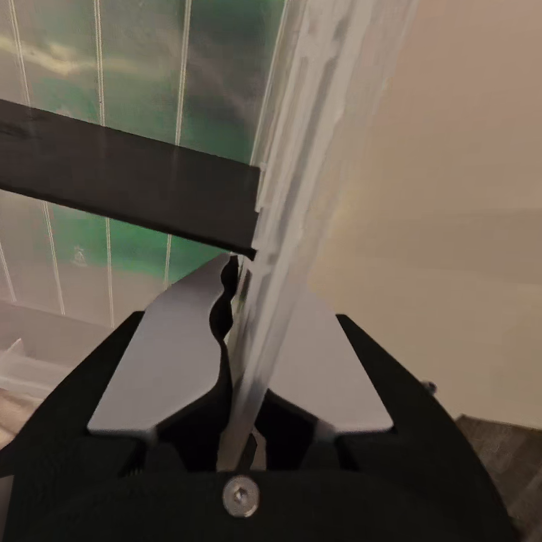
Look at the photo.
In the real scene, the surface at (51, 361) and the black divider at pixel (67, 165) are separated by 14.8 cm, point to point.
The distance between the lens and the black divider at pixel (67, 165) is 9.1 cm.
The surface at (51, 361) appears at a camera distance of 18.2 cm.
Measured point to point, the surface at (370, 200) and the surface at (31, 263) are 36.9 cm apart.
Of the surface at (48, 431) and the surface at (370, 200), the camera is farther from the surface at (370, 200).
